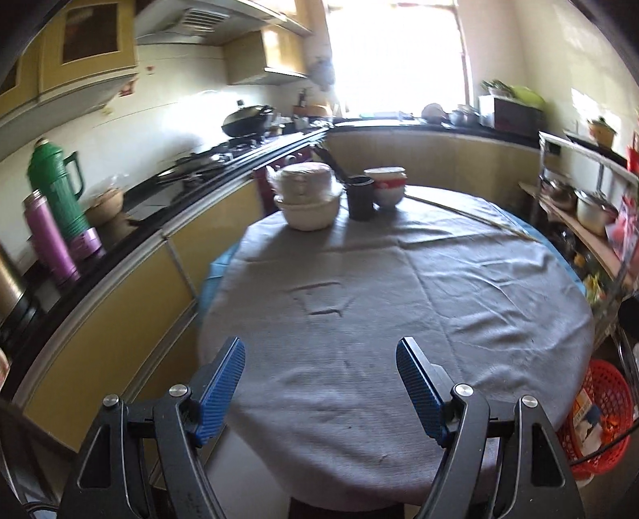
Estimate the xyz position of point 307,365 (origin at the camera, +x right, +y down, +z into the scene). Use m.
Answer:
(-0.016, 0.145, 0.319)

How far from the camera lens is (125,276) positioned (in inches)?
16.16

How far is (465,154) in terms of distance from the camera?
1.34 m

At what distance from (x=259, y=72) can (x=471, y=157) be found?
147.3 cm

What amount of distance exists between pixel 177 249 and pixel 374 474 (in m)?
0.61

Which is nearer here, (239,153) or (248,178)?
(248,178)

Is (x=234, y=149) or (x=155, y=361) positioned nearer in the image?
(x=155, y=361)

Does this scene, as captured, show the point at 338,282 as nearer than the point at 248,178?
Yes

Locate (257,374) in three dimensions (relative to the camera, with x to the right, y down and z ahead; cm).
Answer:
(-8.7, 15.9, 31.3)

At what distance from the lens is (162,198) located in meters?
0.58

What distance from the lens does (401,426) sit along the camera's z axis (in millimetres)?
226

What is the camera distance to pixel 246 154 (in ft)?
2.91

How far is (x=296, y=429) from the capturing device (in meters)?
0.24

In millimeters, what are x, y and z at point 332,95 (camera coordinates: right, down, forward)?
(110, -1453, 1857)

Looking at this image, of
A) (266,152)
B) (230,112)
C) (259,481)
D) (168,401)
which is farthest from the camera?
(230,112)

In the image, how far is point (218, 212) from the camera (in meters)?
0.69

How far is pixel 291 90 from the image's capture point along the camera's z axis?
1.88 m

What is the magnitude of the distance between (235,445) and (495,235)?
1.09 m

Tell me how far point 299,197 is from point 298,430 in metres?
0.50

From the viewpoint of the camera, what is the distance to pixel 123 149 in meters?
0.76

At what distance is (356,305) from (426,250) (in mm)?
219

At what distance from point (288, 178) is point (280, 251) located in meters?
0.18

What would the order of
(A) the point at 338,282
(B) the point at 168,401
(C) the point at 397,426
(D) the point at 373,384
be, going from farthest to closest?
(A) the point at 338,282, (D) the point at 373,384, (C) the point at 397,426, (B) the point at 168,401
